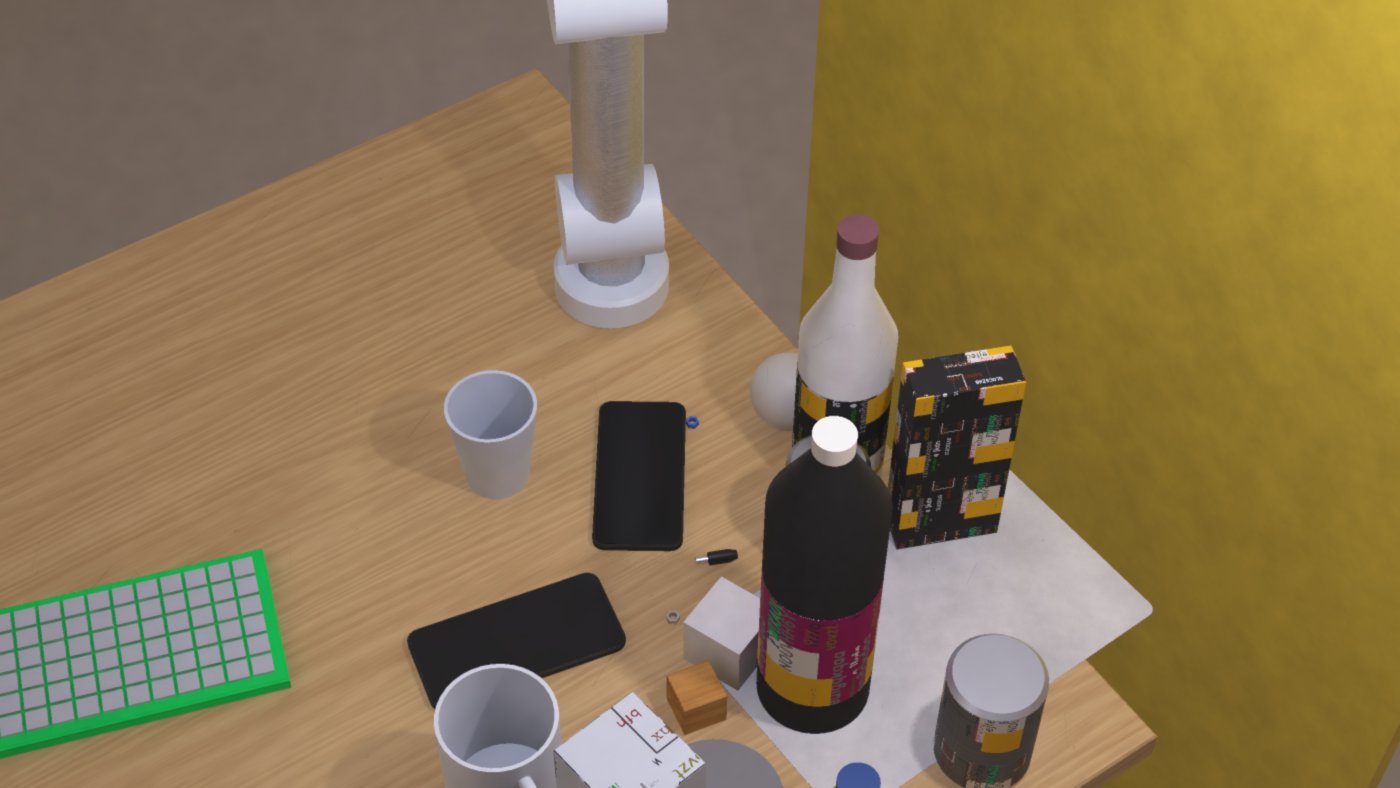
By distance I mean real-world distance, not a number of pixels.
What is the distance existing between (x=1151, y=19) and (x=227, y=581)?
91.0 cm

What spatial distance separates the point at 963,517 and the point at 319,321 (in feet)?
1.97

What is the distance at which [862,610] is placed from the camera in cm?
150.4

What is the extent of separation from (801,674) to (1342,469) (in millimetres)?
607

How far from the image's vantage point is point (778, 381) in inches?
69.32

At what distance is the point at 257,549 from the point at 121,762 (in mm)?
204

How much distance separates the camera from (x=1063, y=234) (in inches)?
82.55

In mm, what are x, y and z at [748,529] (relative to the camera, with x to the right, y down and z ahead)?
(40, 111, 1741)

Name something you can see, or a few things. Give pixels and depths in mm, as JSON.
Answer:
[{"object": "can", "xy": [990, 711], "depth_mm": 1504}, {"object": "box", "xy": [953, 445], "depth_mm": 1633}]

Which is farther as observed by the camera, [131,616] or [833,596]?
[131,616]

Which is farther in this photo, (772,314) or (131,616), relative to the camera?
(772,314)

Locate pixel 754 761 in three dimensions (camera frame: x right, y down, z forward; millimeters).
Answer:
(41, 276, 1598)

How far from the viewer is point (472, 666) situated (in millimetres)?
1645

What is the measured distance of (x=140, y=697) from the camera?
1616 mm

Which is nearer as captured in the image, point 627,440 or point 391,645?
point 391,645

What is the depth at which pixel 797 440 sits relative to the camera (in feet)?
5.60

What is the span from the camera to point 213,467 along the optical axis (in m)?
1.78

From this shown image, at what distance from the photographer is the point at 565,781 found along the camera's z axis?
1376 mm
